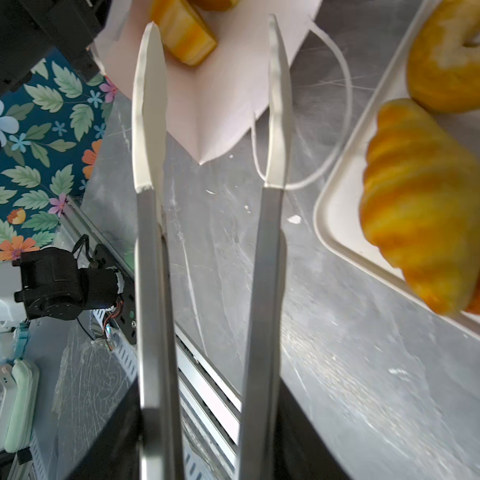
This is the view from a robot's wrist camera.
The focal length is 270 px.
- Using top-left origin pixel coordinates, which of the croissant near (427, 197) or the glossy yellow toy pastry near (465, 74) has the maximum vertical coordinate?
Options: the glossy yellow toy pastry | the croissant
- the croissant
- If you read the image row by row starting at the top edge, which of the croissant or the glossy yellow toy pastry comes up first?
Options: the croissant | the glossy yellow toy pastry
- the glossy yellow toy pastry
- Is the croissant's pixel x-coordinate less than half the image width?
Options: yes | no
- no
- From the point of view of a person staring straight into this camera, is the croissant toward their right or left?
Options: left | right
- left
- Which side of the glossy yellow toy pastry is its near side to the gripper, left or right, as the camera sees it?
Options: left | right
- left
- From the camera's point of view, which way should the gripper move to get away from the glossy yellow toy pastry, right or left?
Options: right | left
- left
